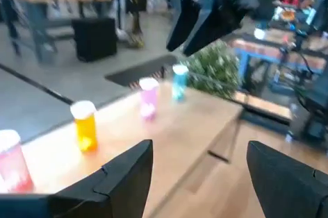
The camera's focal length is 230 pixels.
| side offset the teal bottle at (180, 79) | left 2 cm |
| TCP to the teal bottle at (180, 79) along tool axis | 33 cm |
